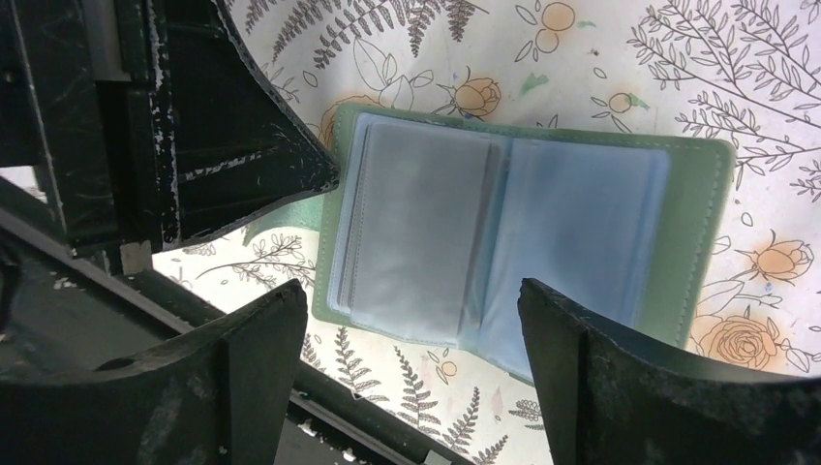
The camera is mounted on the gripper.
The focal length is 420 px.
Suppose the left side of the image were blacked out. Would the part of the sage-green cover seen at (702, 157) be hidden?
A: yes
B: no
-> B: no
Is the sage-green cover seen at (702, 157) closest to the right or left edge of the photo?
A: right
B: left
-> A: right
